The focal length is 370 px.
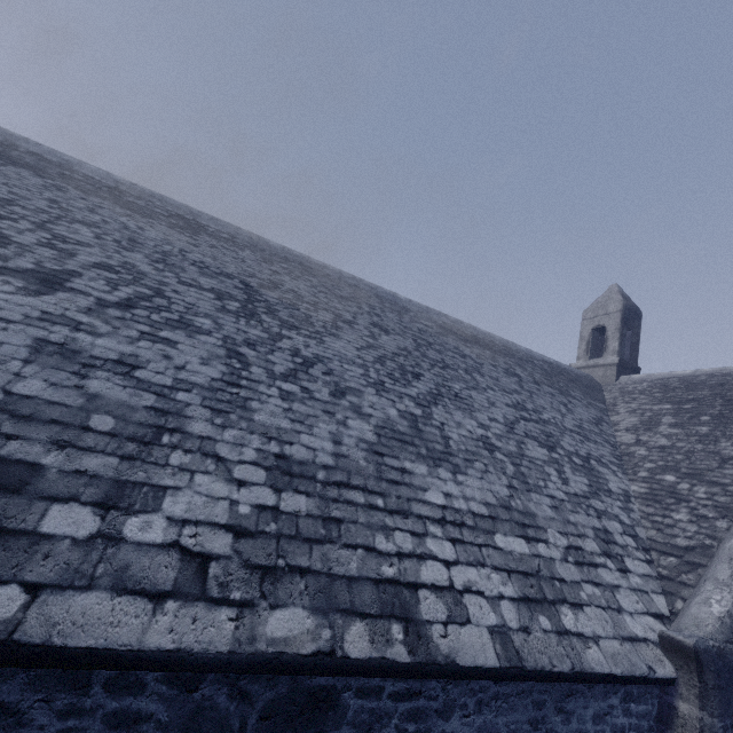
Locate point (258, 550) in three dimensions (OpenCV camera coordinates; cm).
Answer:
(-96, 163, 325)

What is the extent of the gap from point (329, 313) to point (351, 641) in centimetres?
610

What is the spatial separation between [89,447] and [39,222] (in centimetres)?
490

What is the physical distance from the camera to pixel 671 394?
10.4 meters

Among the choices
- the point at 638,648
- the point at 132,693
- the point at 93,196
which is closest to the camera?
the point at 132,693

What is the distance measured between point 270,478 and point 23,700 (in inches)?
85.1

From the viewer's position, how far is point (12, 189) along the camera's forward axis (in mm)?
6445

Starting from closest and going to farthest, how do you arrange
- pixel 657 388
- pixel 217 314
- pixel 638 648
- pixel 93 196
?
pixel 638 648, pixel 217 314, pixel 93 196, pixel 657 388

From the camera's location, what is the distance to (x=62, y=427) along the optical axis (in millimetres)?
3322

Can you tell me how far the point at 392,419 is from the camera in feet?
18.8

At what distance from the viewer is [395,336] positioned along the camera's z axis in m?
8.58

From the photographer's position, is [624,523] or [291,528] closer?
[291,528]

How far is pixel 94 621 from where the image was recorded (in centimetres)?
240

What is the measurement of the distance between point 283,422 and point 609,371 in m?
13.2

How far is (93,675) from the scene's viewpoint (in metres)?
2.46

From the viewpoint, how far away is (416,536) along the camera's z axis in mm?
4156

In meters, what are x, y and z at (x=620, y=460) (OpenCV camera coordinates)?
(5.91, 2.20, 8.54)

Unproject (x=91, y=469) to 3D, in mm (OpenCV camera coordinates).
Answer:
(-2372, 883, 3156)

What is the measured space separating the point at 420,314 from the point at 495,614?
26.8ft

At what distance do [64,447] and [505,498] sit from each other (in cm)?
537

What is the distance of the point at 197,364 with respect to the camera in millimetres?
4742

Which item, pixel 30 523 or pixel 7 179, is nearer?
pixel 30 523

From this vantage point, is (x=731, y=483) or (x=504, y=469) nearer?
(x=504, y=469)
